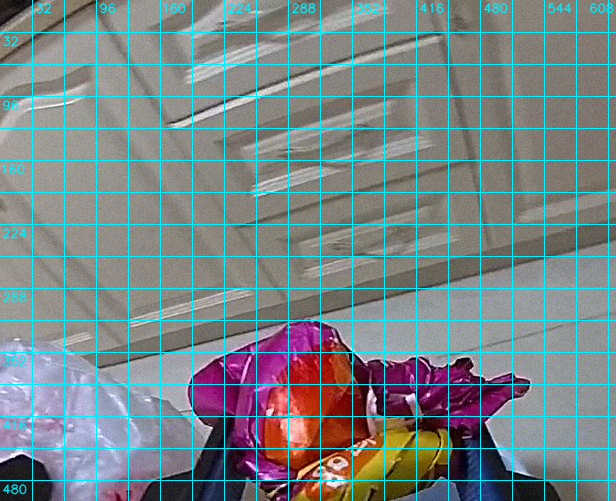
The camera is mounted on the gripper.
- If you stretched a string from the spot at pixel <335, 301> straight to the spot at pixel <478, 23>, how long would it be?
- From the spot at pixel <335, 301> to the spot at pixel <478, 23> it is 61.4 cm.
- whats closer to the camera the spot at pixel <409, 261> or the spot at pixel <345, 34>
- Checking the spot at pixel <409, 261> against the spot at pixel <345, 34>, the one with less depth is the spot at pixel <345, 34>.
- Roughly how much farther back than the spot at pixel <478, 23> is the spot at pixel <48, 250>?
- The additional distance from the camera to the spot at pixel <48, 250>, beyond the spot at pixel <478, 23>, is 31.0 cm.
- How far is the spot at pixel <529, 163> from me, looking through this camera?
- Measured from the camera, the spot at pixel <529, 163> is 84.7 cm away.
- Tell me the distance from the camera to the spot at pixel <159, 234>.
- From the lens, the spot at pixel <159, 234> is about 96.1 cm away.
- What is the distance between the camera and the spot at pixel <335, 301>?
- The spot at pixel <335, 301> sits 110.5 cm from the camera.
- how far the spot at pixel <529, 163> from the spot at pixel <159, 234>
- The segment joining the spot at pixel <529, 163> and the spot at pixel <159, 234> has a length of 63.9 cm.
